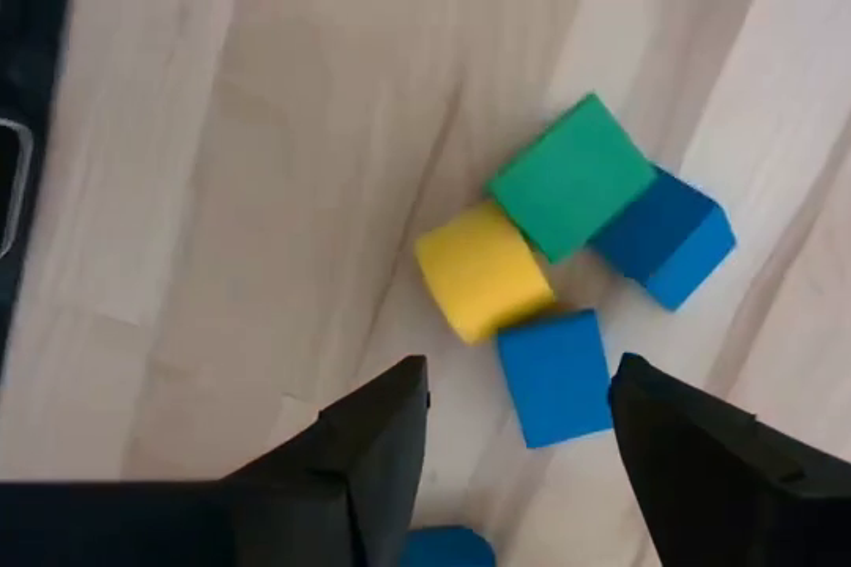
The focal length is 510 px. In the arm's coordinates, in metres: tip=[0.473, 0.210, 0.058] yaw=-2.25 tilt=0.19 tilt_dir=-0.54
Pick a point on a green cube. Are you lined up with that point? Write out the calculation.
Green cube: pixel (568, 175)
Where the gripper would land: (511, 324)
Offset right in the picture ≈ 0.015 m
Offset up in the picture ≈ 0.043 m
Picture right, in the arm's axes = (cos(yaw), sin(yaw)) = (cos(-2.25), sin(-2.25)) = (-0.628, -0.778)
Picture up, in the arm's axes = (-sin(yaw), cos(yaw)) = (0.778, -0.628)
Move = offset right × picture right + offset up × picture up = 0.015 × (-0.628, -0.778) + 0.043 × (0.778, -0.628) = (0.024, -0.039) m
Target = tip + move = (0.473, 0.210) + (0.024, -0.039) = (0.497, 0.171) m
Distance to move = √(0.024² + (-0.039)²) = 0.046 m
Lined up (within 0.02 m)? 0.046 ≥ 0.02, so no
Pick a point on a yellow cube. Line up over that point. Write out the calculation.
Yellow cube: pixel (481, 268)
Where the gripper would land: (511, 324)
Offset right in the picture ≈ -0.009 m
Offset up in the picture ≈ 0.017 m
Picture right, in the arm's axes = (cos(yaw), sin(yaw)) = (cos(-2.25), sin(-2.25)) = (-0.628, -0.778)
Picture up, in the arm's axes = (-sin(yaw), cos(yaw)) = (0.778, -0.628)
Move = offset right × picture right + offset up × picture up = -0.009 × (-0.628, -0.778) + 0.017 × (0.778, -0.628) = (0.019, -0.004) m
Target = tip + move = (0.473, 0.210) + (0.019, -0.004) = (0.492, 0.206) m
Distance to move = √(0.019² + (-0.004)²) = 0.019 m
Already lined up (within 0.02 m)? 0.019 < 0.02, so yes
